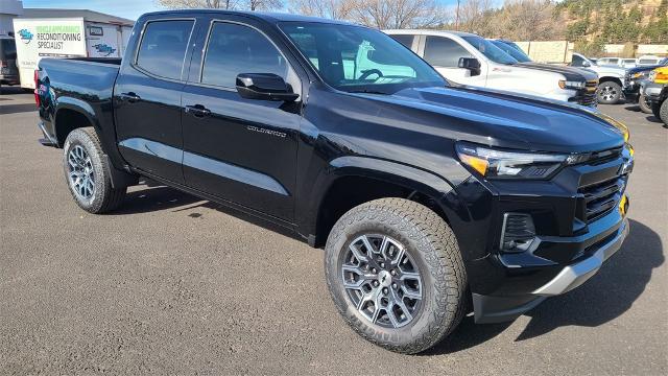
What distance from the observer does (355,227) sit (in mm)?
2934

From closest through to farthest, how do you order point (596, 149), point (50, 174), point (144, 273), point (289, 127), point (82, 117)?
point (596, 149) < point (289, 127) < point (144, 273) < point (82, 117) < point (50, 174)

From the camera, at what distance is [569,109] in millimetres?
3260

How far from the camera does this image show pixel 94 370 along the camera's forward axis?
2.70 metres

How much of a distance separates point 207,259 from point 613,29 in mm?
89014

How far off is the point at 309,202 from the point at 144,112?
1.89 meters

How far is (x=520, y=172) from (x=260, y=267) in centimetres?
224

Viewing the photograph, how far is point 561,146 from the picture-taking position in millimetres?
2514

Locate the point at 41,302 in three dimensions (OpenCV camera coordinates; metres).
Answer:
(-1.92, 0.75, 3.38)

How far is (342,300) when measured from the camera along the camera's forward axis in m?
3.09

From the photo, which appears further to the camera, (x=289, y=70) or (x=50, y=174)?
(x=50, y=174)

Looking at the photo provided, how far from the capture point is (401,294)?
2.89 metres

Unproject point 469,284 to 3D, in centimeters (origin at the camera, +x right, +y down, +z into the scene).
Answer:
(69, 49, 263)

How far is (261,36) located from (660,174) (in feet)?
21.0

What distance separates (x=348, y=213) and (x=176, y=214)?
2.75 meters

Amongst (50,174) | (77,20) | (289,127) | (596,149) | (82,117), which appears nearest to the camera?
(596,149)

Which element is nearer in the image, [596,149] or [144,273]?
[596,149]

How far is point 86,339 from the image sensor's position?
2.96 metres

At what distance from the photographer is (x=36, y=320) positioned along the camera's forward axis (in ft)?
10.4

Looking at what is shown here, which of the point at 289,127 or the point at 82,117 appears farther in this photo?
the point at 82,117

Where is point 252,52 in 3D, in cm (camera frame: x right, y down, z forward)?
(-57, -94, 359)

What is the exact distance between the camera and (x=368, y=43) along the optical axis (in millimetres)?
4035

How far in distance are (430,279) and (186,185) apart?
2.31 meters
